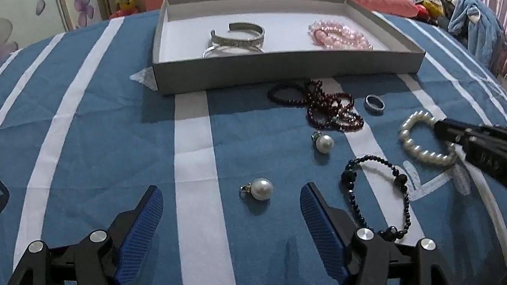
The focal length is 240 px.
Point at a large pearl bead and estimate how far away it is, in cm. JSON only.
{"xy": [261, 188], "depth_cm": 13.2}
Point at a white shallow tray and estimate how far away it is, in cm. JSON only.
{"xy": [290, 55], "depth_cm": 19.3}
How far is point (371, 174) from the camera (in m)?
0.146
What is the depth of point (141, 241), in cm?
8.3
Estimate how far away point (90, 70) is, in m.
0.239
